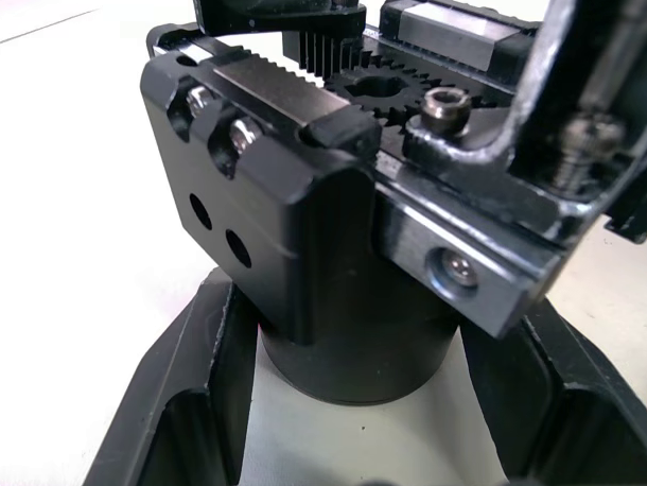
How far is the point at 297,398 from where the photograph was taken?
91mm

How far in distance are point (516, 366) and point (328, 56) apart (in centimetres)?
6.3

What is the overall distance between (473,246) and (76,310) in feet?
0.336

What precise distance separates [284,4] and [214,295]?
0.052m

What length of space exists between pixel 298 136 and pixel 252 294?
2.7 centimetres

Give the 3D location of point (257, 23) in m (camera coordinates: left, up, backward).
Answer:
(0.011, 0.038, -0.071)

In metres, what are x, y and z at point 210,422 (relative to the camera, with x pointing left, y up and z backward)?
(0.017, -0.026, -0.061)

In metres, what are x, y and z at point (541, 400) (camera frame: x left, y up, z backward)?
(-0.033, -0.024, -0.062)

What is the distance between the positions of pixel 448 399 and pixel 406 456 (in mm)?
16

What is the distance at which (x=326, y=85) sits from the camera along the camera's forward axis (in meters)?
0.068

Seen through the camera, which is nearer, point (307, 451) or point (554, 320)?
point (554, 320)

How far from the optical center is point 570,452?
62 millimetres

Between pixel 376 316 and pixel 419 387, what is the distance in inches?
1.33

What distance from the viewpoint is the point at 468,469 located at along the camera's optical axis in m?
0.085

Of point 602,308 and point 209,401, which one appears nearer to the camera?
point 209,401

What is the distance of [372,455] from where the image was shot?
87 millimetres

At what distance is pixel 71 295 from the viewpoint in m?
0.111

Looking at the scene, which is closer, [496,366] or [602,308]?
[496,366]

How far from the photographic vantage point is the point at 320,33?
0.243 feet

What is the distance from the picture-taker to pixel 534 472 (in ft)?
0.215

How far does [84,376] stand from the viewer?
0.097m
